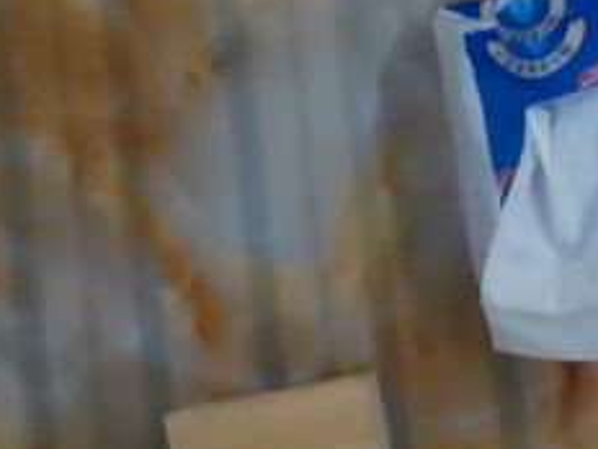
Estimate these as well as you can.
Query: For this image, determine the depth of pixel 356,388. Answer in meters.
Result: Around 0.343 m.
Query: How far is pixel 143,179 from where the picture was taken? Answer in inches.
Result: Around 16.4 in.
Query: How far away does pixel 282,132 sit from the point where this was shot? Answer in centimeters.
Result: Around 41.2 cm.
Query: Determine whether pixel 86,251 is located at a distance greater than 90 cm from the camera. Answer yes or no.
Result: No.
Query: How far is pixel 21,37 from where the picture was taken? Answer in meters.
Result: Around 0.425 m.
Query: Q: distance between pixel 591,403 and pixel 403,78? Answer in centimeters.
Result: Around 13.1 cm.
